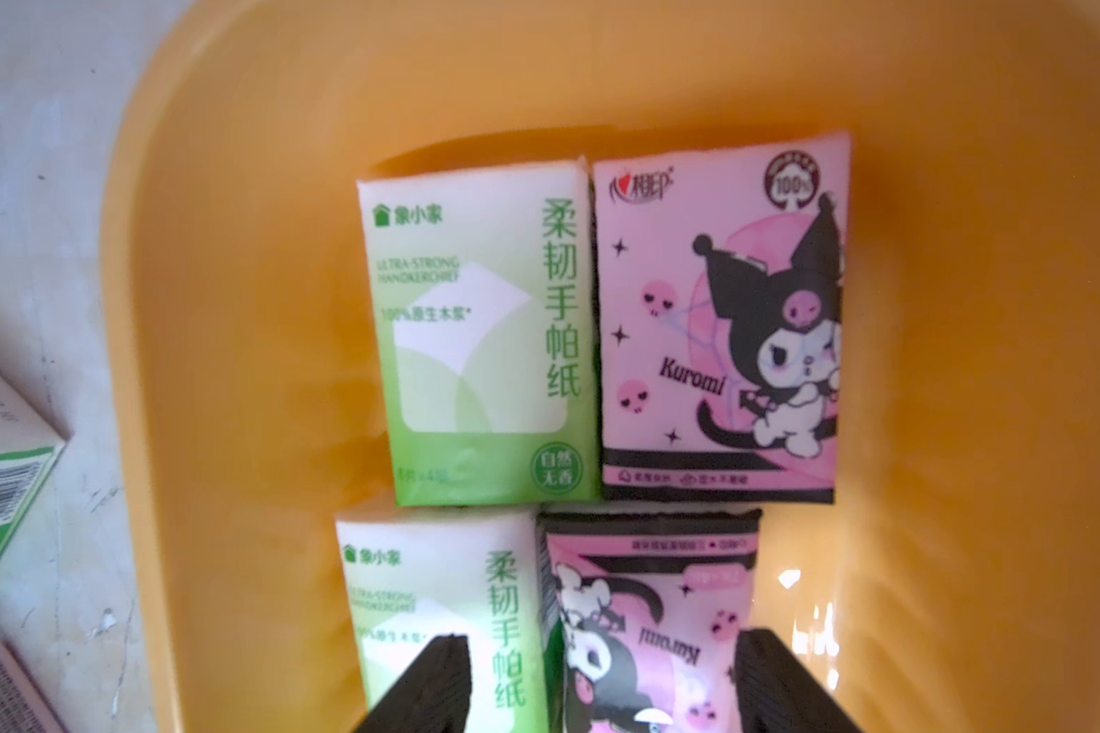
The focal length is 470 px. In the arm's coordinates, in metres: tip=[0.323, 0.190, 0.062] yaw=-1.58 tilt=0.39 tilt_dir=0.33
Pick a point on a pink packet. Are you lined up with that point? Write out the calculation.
Pink packet: at (649, 643)
Going straight down, the gripper lands at: (603, 627)
Gap right in the picture: about 0.011 m
Gap up in the picture: about -0.003 m
Picture right, in the arm's axes = (cos(yaw), sin(yaw)) = (cos(-1.58), sin(-1.58)) = (-0.009, -1.000)
Picture up, in the arm's axes = (-sin(yaw), cos(yaw)) = (1.000, -0.009)
Move = gap right * picture right + gap up * picture up = 0.011 * (-0.009, -1.000) + (-0.003) * (1.000, -0.009) = (-0.003, -0.011) m
Target = tip + move = (0.323, 0.190) + (-0.003, -0.011) = (0.320, 0.179) m
Distance to move = sqrt((-0.003)^2 + (-0.011)^2) = 0.011 m
Lined up (within 0.02 m)? 0.011 < 0.02, so yes
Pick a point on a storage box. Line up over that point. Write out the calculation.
Storage box: at (152, 367)
Going straight down, the gripper lands at: (603, 627)
Gap right in the picture: about -0.078 m
Gap up in the picture: about 0.057 m
Picture right, in the arm's axes = (cos(yaw), sin(yaw)) = (cos(-1.58), sin(-1.58)) = (-0.009, -1.000)
Picture up, in the arm's axes = (-sin(yaw), cos(yaw)) = (1.000, -0.009)
Move = gap right * picture right + gap up * picture up = -0.078 * (-0.009, -1.000) + 0.057 * (1.000, -0.009) = (0.058, 0.077) m
Target = tip + move = (0.323, 0.190) + (0.058, 0.077) = (0.381, 0.267) m
Distance to move = sqrt(0.058^2 + 0.077^2) = 0.096 m
Lined up to begin with (within 0.02 m)? 0.096 >= 0.02, so no
